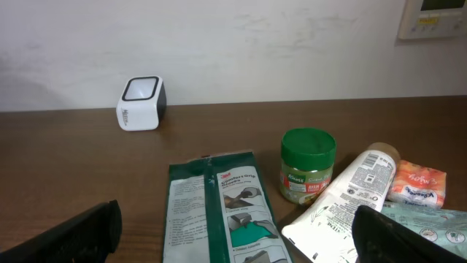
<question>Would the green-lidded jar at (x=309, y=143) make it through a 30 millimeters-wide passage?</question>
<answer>No.</answer>
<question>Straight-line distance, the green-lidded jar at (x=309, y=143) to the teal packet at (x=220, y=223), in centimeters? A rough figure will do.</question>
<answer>14 centimeters.</answer>
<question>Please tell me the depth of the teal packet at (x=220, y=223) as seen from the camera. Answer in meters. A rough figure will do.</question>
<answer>0.28 meters.</answer>
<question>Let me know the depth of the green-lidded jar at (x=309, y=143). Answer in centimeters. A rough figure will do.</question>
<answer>29 centimeters.</answer>
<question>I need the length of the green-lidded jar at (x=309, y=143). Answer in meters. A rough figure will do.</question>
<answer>0.10 meters.</answer>
